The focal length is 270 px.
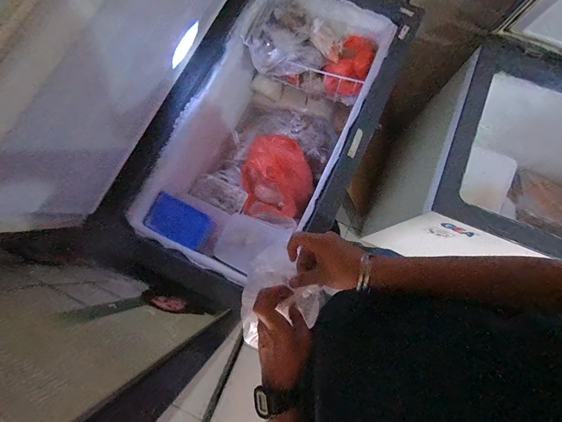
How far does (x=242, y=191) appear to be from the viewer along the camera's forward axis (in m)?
1.020

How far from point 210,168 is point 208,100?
26.8cm

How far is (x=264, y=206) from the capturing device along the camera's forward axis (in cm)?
103.7

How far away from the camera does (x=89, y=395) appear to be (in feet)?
1.149

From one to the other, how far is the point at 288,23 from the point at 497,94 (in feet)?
2.484

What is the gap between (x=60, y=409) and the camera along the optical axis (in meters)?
0.308

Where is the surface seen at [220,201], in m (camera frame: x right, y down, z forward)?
(-0.219, -0.034, 0.986)

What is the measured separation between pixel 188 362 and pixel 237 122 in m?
0.890

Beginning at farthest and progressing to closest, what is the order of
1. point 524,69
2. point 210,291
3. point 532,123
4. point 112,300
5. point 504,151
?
1. point 504,151
2. point 532,123
3. point 524,69
4. point 210,291
5. point 112,300

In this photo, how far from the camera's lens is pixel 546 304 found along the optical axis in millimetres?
344

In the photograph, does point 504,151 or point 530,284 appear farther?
point 504,151

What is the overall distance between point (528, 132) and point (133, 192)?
1.434 meters

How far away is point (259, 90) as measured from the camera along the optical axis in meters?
1.139

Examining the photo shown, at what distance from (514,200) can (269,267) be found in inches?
41.03

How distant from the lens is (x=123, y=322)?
18.21 inches

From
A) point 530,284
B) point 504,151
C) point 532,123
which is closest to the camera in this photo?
point 530,284

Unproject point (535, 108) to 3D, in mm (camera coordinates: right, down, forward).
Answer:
(884, -355, 946)

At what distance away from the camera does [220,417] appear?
4.367 ft

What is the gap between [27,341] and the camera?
0.335 meters

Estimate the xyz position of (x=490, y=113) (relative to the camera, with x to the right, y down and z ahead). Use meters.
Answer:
(0.781, -0.362, 1.016)

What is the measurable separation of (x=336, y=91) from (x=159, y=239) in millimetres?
761

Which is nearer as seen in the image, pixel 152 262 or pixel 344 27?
pixel 152 262

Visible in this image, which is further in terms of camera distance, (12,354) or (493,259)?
(493,259)
